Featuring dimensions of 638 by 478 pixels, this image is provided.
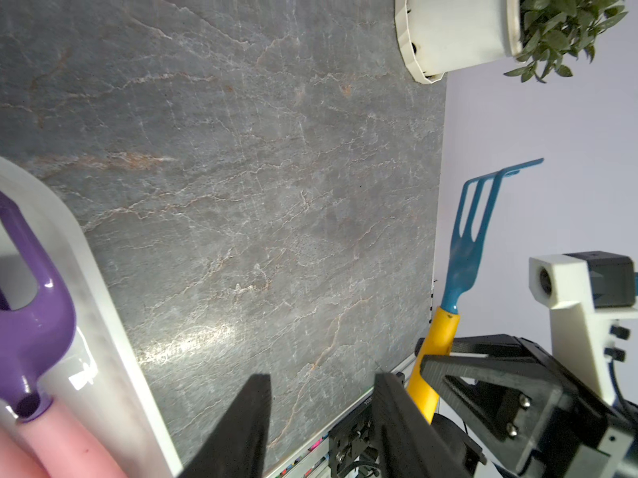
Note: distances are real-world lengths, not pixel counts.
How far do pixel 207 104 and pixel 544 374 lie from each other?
28.4 cm

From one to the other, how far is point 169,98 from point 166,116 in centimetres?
1.2

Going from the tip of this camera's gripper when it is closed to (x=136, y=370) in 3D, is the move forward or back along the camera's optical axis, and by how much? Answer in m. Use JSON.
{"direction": "forward", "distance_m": 0.040}

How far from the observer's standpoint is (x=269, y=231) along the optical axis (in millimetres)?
264

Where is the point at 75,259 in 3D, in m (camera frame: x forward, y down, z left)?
(0.116, 0.008, 0.106)

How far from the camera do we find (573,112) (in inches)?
17.80

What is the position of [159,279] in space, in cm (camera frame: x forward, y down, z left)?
(19.9, 2.8, 11.8)

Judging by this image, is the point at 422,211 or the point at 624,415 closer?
the point at 624,415

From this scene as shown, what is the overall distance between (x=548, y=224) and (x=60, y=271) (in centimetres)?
65.5

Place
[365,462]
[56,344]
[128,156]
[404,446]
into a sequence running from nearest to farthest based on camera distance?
[404,446] → [56,344] → [128,156] → [365,462]

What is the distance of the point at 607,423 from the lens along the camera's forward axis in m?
0.137

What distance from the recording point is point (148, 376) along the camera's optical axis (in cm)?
20.0

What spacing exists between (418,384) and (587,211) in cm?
49.5

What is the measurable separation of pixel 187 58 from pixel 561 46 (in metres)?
0.388

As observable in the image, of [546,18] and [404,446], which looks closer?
[404,446]

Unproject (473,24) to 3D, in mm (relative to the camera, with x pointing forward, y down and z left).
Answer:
(334, -252, -194)

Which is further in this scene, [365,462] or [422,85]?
[422,85]

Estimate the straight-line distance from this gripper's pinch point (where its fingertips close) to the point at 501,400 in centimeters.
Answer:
15.3

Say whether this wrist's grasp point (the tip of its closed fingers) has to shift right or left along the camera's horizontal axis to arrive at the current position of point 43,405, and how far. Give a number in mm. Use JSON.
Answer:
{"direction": "left", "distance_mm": 141}

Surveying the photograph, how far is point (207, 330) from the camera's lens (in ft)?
0.755

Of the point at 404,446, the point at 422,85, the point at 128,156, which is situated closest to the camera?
the point at 404,446

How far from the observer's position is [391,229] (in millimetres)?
430

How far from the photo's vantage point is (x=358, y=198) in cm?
36.0

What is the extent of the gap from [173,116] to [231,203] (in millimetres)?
74

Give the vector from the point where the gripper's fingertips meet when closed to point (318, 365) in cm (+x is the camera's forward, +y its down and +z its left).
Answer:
(24.1, 9.9, 0.1)

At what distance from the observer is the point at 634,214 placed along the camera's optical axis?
42.5 cm

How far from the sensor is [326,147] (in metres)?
0.307
